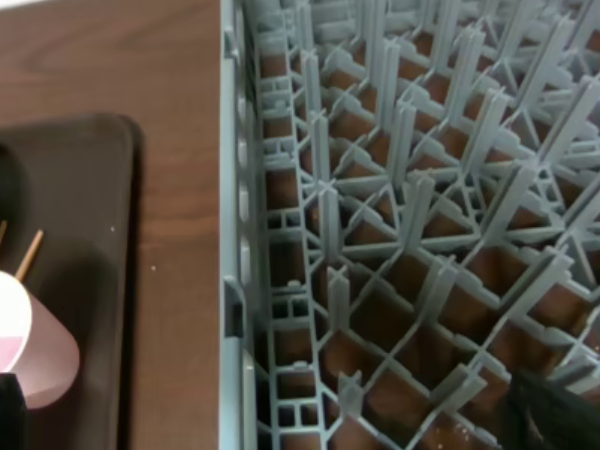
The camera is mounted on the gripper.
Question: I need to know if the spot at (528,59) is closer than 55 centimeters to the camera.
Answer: Yes

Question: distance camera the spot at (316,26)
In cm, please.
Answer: 44.8

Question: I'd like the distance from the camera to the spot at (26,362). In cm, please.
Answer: 25.0

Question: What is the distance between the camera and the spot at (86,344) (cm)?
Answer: 33.0

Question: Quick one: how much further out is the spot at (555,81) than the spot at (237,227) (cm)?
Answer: 13.3

